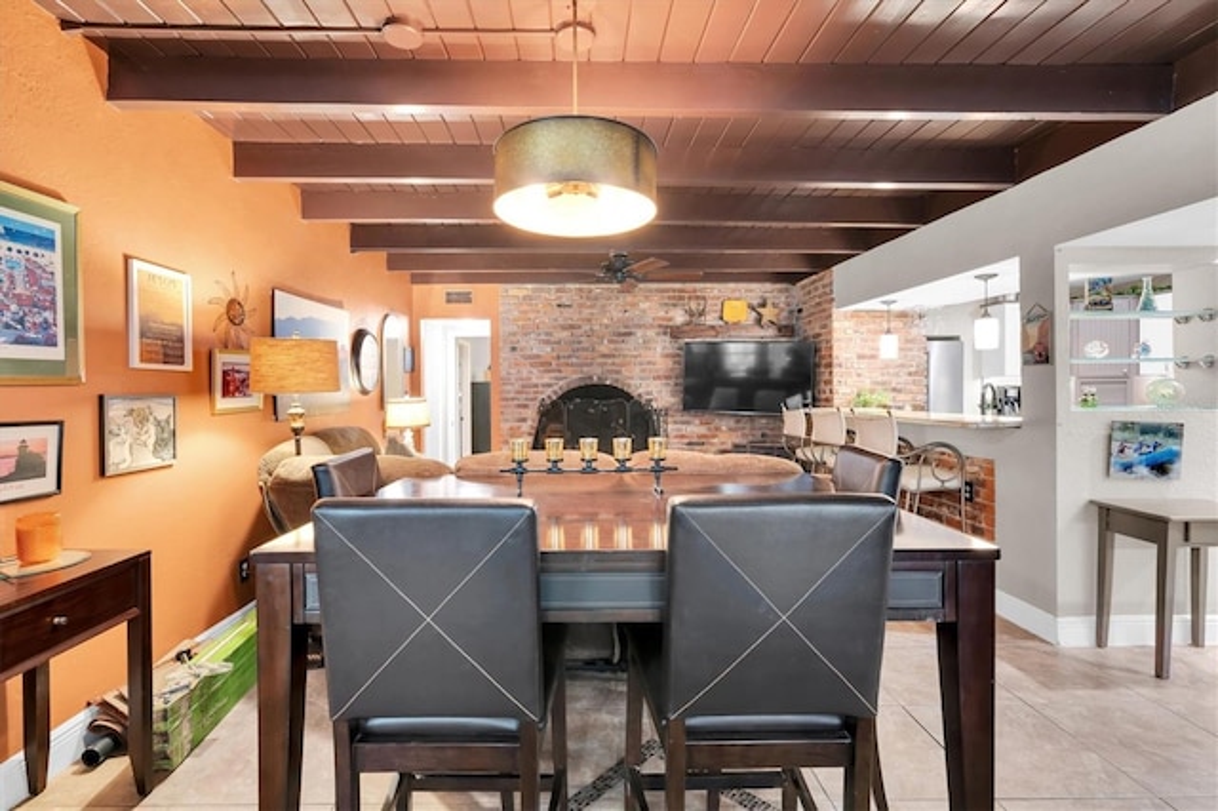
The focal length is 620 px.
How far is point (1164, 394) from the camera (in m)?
2.943
